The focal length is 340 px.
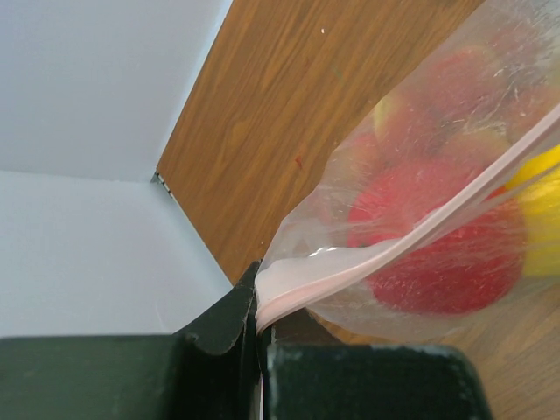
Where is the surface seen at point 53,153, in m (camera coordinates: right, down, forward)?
(-0.392, -0.100, 0.571)

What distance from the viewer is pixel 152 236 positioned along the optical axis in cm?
61.6

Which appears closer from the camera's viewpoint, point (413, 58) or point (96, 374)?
point (96, 374)

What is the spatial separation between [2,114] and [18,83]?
54 mm

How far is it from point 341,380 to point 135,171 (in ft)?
2.44

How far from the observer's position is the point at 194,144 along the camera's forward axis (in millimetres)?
630

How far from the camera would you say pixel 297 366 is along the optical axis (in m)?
0.03

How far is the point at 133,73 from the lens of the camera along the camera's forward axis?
0.56 metres

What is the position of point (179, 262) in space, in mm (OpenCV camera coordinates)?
(-188, 89, 604)

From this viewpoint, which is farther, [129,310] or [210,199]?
[210,199]

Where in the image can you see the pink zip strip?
(394, 249)

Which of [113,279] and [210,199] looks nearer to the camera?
[113,279]

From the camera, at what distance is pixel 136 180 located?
0.71m

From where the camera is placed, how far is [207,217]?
605 millimetres

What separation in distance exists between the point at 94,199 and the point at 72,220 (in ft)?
0.25

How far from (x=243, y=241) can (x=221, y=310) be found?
460 mm

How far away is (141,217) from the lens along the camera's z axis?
0.64 metres

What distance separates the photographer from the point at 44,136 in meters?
0.54
